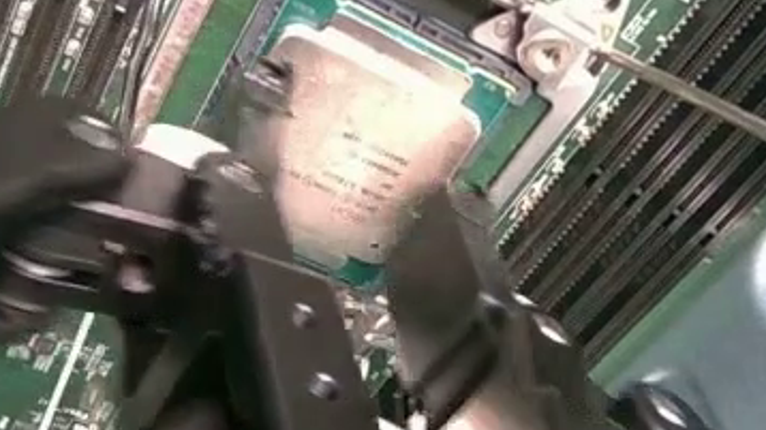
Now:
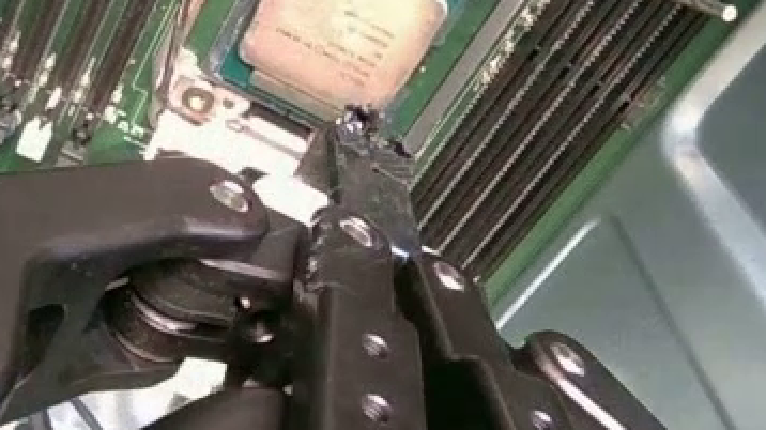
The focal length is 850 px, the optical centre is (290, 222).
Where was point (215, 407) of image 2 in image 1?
on the gripper
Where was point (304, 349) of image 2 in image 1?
on the gripper
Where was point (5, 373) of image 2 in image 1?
on the gripper
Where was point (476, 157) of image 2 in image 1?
hidden
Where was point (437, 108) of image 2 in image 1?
hidden
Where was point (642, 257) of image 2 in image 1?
out of view
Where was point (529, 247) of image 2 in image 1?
hidden
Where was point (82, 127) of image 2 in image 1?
hidden
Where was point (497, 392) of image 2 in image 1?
on the gripper
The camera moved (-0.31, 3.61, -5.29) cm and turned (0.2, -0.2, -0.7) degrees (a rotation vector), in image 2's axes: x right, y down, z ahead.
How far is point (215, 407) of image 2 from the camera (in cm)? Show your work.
In image 1: it moves with the camera, so can't triangulate
Depth ≈ 8.4 cm
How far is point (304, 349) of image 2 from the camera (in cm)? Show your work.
In image 1: it moves with the camera, so can't triangulate
Depth ≈ 9.2 cm
